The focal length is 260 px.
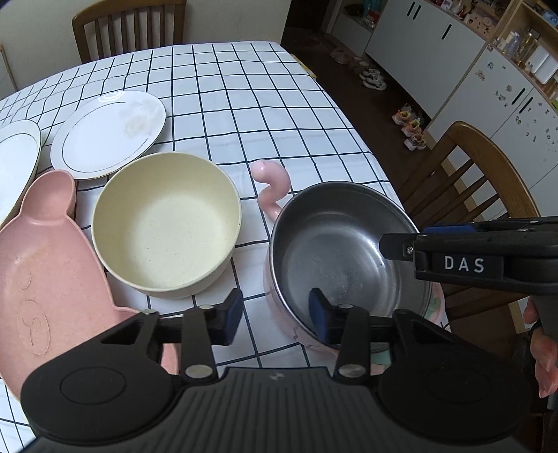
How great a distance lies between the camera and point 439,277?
0.363 feet

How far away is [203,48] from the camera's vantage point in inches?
15.26

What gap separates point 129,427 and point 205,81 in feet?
1.338

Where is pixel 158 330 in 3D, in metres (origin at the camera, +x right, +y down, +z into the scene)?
(-0.041, 0.035, 0.081)

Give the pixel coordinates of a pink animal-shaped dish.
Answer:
(45, 279)

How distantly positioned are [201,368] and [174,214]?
7.69 inches

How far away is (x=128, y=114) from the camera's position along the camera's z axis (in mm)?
275

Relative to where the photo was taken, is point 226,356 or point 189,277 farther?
point 189,277

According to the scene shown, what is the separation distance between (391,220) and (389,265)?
0.037 m

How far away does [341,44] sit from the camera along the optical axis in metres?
2.173

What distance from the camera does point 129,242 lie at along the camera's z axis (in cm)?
20.2

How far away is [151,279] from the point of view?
0.201m

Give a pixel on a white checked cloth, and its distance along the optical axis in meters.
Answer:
(244,105), 0.323 meters

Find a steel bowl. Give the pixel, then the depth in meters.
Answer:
(345, 251), 0.202 meters

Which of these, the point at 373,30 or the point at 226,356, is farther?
the point at 373,30

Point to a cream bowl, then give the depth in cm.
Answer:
(167, 223), 22.8 cm

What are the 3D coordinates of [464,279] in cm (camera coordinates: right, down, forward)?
(9.0, 2.3, 10.0)

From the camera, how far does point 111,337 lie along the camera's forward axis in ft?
0.228

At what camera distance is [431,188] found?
1433mm

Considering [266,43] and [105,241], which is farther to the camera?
[266,43]

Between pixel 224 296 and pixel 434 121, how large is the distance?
202.9 cm
